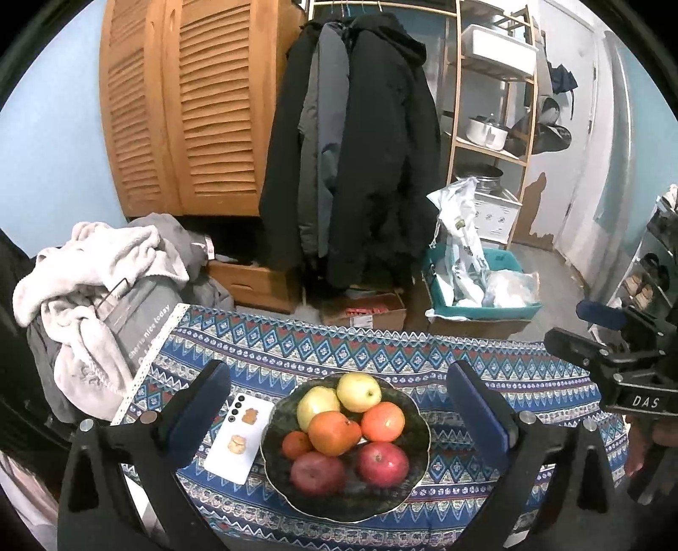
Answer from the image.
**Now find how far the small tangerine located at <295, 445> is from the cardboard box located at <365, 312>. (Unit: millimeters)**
626

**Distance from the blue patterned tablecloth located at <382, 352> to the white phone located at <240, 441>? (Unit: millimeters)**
303

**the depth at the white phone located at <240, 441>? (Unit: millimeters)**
339

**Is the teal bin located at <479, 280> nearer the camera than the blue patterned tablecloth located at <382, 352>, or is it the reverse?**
blue patterned tablecloth

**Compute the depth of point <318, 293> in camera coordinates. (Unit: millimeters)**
1003

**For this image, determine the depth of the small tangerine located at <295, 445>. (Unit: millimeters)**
317

